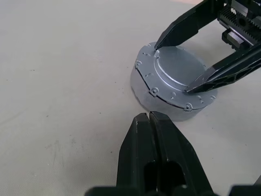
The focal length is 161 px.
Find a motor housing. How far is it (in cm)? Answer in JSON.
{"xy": [162, 107], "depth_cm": 14.8}
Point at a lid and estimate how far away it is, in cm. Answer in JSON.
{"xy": [175, 71], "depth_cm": 15.8}
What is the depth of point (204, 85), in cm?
13.4
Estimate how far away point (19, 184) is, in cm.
11.1
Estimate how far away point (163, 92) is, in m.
0.14
